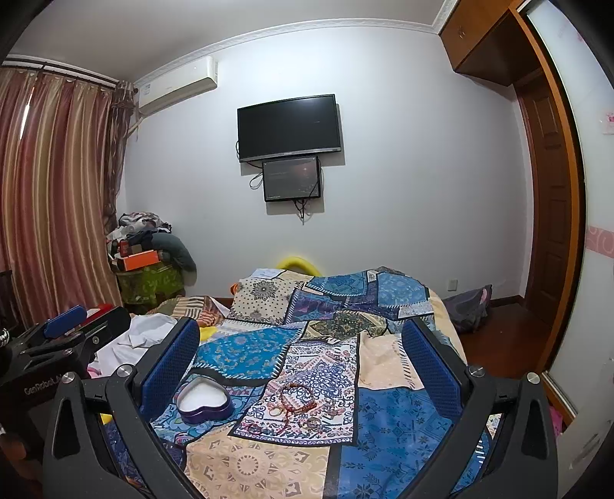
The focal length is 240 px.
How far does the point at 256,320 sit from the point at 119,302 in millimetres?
1545

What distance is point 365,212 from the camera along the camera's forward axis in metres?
1.606

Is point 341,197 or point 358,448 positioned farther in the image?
point 341,197

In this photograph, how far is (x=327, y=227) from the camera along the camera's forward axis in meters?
1.674

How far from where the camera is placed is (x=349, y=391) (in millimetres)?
333

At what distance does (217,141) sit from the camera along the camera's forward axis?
1671mm

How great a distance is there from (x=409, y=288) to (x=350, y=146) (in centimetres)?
111.4

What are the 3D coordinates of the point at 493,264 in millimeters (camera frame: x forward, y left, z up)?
(1488, -1624, -87)

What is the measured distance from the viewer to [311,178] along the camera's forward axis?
1.543m

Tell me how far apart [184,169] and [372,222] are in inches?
62.43

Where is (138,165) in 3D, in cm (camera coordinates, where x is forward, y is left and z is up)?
(183.4, 158.0, 87.4)

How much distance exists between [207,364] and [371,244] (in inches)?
55.91

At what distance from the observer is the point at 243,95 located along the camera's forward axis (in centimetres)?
155.5

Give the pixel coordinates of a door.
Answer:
(553, 200)

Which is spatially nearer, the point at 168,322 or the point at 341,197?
the point at 168,322

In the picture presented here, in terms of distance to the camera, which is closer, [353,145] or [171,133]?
[353,145]

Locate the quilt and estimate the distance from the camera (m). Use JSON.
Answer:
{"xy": [388, 426], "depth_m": 0.253}

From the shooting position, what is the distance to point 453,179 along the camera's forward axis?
1.429 meters

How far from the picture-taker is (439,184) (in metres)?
1.460
